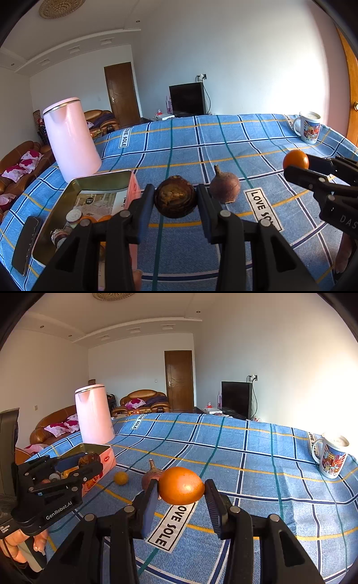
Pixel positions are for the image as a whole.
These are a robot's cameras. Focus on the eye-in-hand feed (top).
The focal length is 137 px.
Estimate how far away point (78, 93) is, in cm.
300.2
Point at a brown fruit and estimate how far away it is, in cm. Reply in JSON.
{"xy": [175, 196], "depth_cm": 10.6}
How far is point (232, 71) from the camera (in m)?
1.195
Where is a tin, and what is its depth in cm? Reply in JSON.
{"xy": [100, 180], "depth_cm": 23.7}
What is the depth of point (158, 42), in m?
2.075
